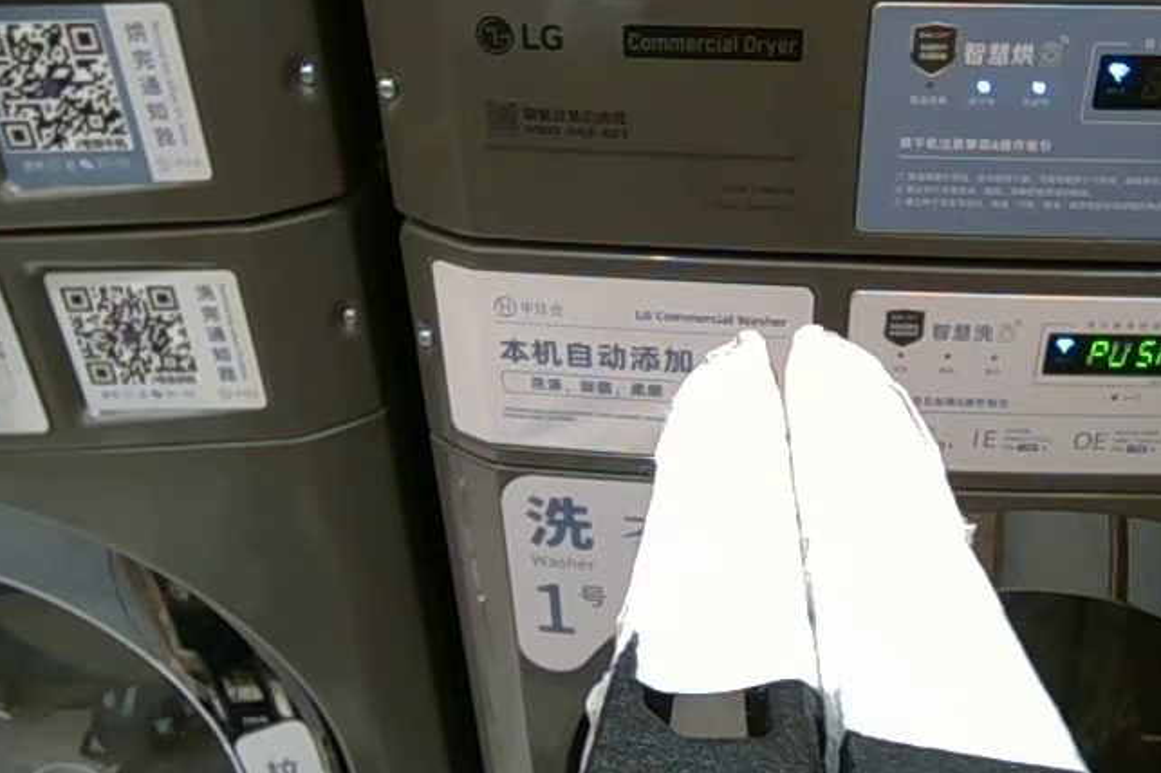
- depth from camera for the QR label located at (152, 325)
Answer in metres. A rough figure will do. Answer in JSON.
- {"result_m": 0.62}
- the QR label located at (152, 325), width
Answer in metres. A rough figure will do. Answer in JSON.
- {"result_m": 0.10}
